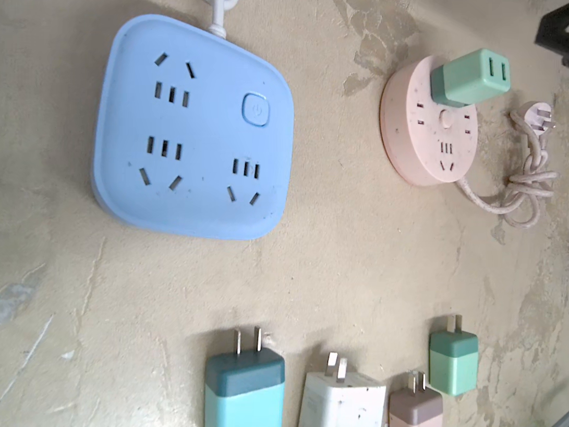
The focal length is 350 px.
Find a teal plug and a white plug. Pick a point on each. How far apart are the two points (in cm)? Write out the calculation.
Teal plug: at (469, 80), depth ~ 27.4 cm
White plug: at (340, 421), depth ~ 22.5 cm
Difference in the image plane ~ 24.7 cm
Depth difference = 27.4 - 22.5 = 4.9 cm
Distance = sqrt(difference in the image plane**2 + depth difference**2) = sqrt(24.7**2 + 4.9**2) = 25.2 cm
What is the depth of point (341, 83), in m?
0.25
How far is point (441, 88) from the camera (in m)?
0.29
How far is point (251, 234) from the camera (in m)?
0.19
